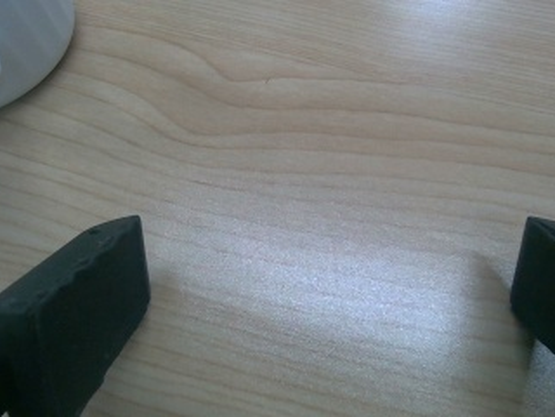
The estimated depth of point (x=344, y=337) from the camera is 0.094 m.
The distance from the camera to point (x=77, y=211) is 0.113 m.
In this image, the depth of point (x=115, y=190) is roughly 0.115 m.
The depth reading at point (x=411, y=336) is 0.093 m.
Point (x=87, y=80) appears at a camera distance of 0.135 m.
